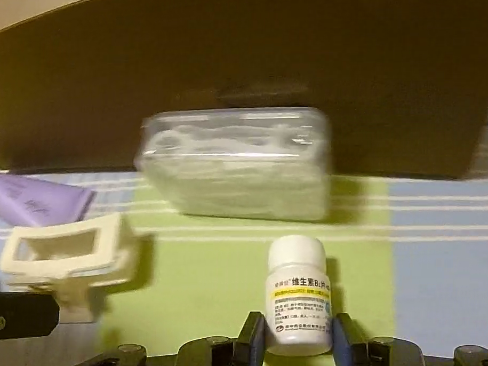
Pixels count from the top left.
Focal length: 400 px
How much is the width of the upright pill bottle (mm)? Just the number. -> 24
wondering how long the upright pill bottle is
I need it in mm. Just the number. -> 45
